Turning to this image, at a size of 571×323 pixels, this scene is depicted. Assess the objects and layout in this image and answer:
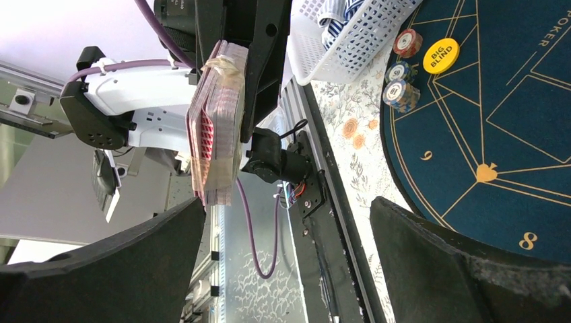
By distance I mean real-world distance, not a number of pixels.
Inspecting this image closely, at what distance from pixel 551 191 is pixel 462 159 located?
3.57 inches

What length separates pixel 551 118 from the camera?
28.3 centimetres

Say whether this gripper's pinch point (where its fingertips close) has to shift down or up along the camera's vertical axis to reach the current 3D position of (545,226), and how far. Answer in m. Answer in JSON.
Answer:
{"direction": "down", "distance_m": 0.038}

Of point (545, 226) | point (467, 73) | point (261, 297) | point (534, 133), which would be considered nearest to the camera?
point (545, 226)

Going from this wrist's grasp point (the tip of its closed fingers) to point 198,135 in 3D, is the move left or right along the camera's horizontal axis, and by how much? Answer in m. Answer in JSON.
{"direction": "left", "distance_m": 0.039}

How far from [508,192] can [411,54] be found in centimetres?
25.5

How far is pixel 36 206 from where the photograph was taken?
1.938 metres

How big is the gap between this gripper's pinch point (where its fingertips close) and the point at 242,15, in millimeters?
150

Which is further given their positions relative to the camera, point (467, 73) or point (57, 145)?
point (57, 145)

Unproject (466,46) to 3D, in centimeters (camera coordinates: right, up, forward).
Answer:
(23.5, 15.5, 37.9)

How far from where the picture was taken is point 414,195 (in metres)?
0.388

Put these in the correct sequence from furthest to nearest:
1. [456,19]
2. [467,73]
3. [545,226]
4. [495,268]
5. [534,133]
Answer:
[456,19] > [467,73] > [534,133] > [545,226] > [495,268]

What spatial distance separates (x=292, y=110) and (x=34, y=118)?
0.623 m

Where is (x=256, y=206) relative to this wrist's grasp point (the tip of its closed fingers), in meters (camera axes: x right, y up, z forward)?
(-0.084, -0.092, 0.624)

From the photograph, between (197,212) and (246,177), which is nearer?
(197,212)

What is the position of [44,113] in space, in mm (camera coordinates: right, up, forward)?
(-596, 126, 703)

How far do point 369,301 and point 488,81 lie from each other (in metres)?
0.327

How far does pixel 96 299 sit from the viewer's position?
0.066 meters

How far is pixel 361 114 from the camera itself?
1.726ft

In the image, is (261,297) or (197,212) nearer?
(197,212)

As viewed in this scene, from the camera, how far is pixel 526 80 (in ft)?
1.018

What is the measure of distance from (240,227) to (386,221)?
74.6cm

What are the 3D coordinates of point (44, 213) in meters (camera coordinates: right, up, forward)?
(-1.650, -0.330, 1.945)

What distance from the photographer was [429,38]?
1.429ft

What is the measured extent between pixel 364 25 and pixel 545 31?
0.231 m

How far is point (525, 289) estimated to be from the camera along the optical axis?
2.01 inches

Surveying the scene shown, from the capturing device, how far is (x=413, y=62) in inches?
17.74
